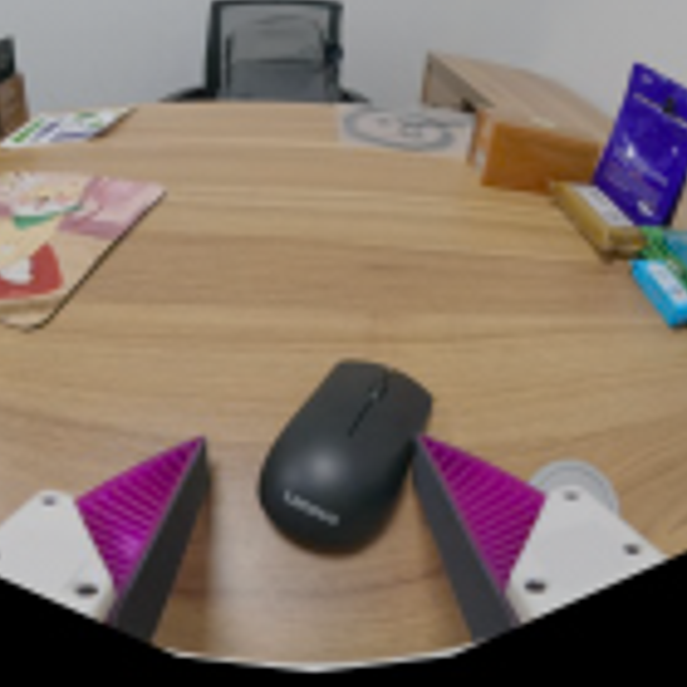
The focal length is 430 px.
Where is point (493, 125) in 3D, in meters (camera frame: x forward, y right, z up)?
(0.393, 0.164, 0.224)

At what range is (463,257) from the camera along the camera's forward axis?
0.342 metres

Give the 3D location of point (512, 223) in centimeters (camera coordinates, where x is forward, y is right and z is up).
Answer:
(39.1, 17.0, 11.4)

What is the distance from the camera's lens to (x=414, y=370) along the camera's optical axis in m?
0.257

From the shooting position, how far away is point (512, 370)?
264 millimetres

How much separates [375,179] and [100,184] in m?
0.289

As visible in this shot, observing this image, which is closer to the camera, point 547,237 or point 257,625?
point 257,625

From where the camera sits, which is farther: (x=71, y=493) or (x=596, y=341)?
(x=596, y=341)

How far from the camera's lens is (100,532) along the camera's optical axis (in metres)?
0.092

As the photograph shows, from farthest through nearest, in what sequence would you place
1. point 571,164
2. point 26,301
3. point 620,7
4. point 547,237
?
point 620,7 > point 571,164 > point 547,237 > point 26,301

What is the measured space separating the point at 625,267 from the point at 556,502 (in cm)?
36.7

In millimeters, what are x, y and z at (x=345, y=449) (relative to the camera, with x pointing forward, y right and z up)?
(185, 1, -46)

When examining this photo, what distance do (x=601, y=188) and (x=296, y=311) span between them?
0.429 metres

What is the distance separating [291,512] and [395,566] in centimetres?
5.6

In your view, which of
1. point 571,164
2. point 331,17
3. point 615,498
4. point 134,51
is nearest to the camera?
point 615,498

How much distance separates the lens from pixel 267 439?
216 millimetres

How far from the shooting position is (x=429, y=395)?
23.0cm

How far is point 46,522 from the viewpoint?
0.083 m

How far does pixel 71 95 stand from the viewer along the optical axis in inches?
55.59

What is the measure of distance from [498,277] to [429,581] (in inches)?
9.45

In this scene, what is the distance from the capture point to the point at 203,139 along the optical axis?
0.463 metres

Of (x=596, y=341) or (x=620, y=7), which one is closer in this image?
(x=596, y=341)

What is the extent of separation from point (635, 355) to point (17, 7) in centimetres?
236.7
